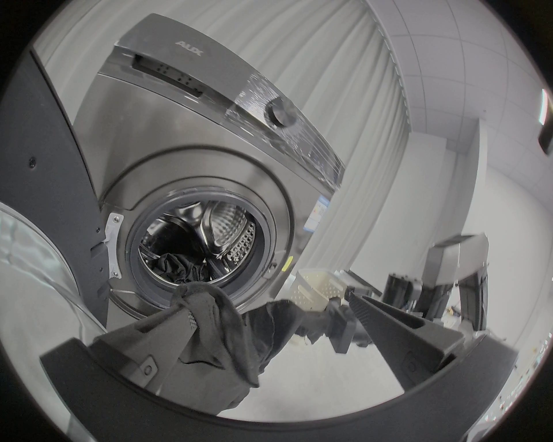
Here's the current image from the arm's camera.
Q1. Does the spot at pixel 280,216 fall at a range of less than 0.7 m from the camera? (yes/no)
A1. Yes.

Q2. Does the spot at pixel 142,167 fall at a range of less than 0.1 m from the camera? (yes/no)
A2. No.

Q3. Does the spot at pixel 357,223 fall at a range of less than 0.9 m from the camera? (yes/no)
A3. No.

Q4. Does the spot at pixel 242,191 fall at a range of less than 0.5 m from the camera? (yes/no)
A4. Yes.

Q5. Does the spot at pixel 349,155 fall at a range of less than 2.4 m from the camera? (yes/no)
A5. Yes.

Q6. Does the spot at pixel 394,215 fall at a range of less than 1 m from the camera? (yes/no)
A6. No.

